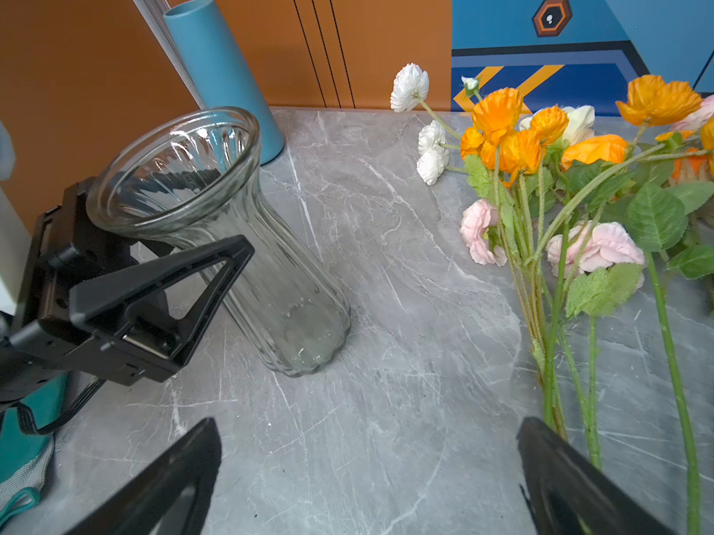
After exchanging the two side halves of this picture, would the left half contain the vase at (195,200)? No.
If I tell the robot to shift its gripper leftward in the camera frame, will that help it reach the vase? Yes.
